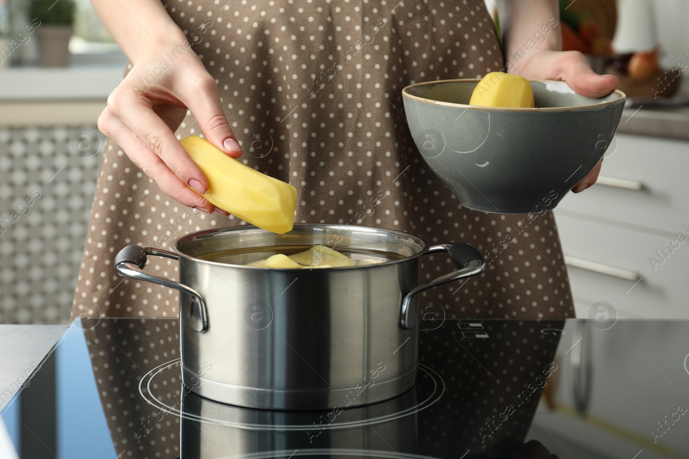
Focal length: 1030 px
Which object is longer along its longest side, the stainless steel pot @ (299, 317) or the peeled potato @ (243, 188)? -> stainless steel pot
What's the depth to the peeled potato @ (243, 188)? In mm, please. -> 816
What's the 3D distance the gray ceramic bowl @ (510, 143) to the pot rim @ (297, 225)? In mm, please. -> 196
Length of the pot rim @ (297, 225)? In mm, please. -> 209
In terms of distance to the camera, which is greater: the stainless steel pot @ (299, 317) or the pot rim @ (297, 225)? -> pot rim
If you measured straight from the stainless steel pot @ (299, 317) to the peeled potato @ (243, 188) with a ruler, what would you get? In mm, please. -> 124
